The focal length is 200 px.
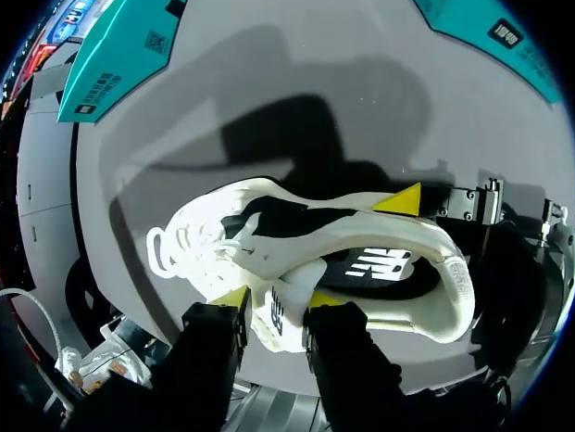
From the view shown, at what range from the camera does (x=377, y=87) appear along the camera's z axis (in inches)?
5.99

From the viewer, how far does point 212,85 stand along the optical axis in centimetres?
19.8

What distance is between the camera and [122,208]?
0.987 ft

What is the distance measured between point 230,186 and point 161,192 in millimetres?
139

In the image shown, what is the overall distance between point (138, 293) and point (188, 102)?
439mm

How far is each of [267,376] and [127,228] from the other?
0.41 metres

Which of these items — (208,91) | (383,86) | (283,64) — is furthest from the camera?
(208,91)

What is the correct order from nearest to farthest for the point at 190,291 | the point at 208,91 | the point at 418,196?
the point at 418,196, the point at 208,91, the point at 190,291

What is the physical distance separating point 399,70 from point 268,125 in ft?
0.52

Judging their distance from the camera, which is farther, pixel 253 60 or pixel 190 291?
pixel 190 291

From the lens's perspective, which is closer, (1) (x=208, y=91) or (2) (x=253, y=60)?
(2) (x=253, y=60)

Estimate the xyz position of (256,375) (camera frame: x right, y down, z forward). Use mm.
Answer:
(-60, 318, 290)

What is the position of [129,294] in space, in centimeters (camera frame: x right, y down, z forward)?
(-43.2, 21.7, 37.4)

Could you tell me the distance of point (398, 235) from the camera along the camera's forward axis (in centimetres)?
10.2

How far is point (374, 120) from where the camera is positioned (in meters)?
0.16

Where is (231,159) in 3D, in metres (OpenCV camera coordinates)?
(-0.064, -0.064, 0.211)

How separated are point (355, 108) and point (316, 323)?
0.18 m

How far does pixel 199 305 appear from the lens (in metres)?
0.09

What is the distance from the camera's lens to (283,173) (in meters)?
0.20

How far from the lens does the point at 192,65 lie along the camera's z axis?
199 mm

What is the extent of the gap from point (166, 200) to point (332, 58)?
29.0 centimetres

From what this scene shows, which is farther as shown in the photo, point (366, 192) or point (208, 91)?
point (208, 91)

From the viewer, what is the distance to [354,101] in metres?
0.16
